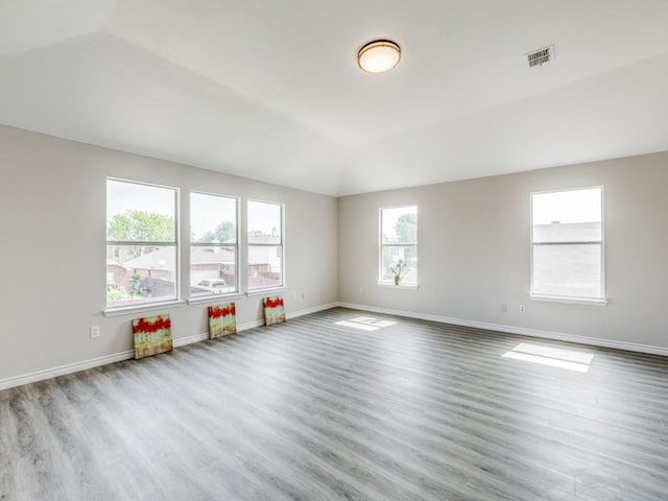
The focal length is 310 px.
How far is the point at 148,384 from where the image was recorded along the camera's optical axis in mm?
3152

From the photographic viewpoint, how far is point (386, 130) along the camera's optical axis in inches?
185

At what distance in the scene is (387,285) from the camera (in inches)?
251

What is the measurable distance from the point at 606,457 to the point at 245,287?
470 cm

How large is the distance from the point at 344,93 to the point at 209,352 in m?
3.65

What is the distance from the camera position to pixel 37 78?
2.81 metres

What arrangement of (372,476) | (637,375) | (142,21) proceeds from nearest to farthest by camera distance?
(372,476), (142,21), (637,375)

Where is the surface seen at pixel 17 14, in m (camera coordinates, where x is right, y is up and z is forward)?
(-2.25, 1.68, 2.22)

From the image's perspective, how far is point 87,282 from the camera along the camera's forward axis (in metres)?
3.59

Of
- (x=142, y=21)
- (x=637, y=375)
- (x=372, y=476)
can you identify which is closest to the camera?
(x=372, y=476)

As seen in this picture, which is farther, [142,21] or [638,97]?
[638,97]

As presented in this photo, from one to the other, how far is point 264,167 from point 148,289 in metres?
2.53

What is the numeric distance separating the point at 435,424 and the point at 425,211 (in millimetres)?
4135

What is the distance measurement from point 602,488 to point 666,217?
12.6ft

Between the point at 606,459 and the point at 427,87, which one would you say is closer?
the point at 606,459

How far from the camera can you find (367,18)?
8.00ft

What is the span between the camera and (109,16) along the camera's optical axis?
2.39 metres

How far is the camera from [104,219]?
3.71 meters

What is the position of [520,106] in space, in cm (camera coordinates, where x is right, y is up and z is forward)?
(226, 174, 379)

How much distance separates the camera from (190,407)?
2.70 meters

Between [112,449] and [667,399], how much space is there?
4535mm

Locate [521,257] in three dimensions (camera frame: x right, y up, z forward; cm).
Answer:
(293, -11, 489)

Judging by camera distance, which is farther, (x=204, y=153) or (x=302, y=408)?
(x=204, y=153)
